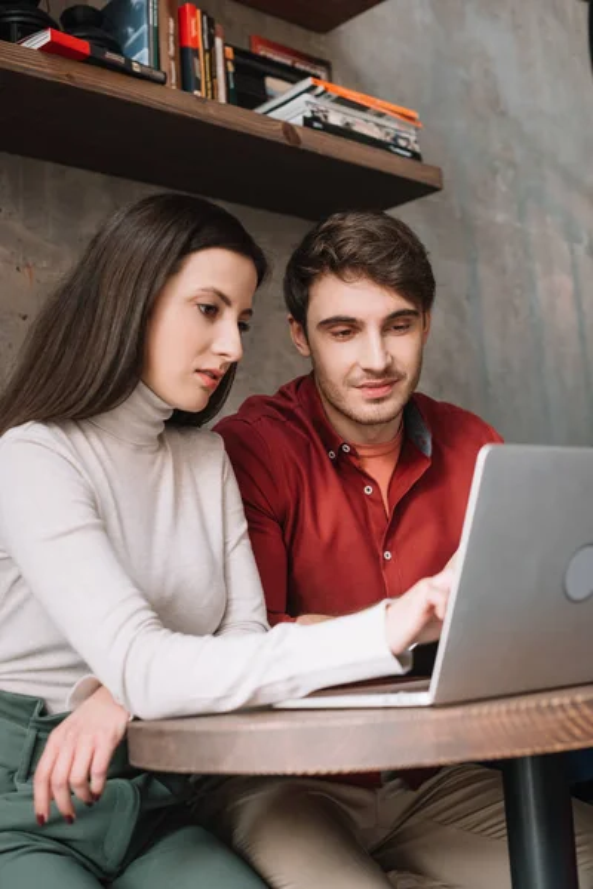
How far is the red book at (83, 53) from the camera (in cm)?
185.3
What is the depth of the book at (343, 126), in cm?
238.7
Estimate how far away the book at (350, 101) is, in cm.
231.8
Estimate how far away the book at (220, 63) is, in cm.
222.5
